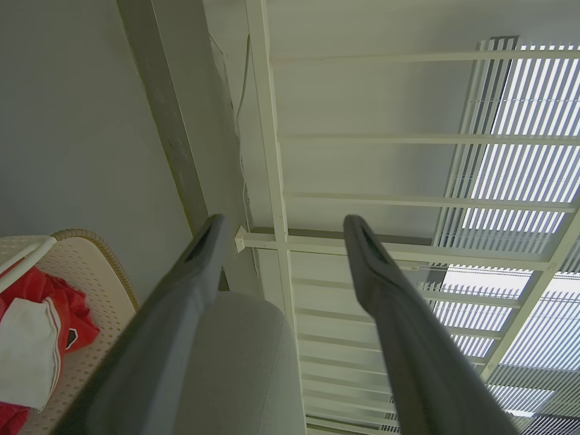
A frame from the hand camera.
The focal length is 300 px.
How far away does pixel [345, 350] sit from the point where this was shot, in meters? 1.359 m, roughly.
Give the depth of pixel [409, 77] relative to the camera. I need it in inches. Its depth is about 33.4 in.
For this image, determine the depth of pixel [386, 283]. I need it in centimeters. Close to 7.7 cm.
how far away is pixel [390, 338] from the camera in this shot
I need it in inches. 2.8 in.
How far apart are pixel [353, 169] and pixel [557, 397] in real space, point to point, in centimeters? About 158.0 cm apart.
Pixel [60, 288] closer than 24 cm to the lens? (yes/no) No.
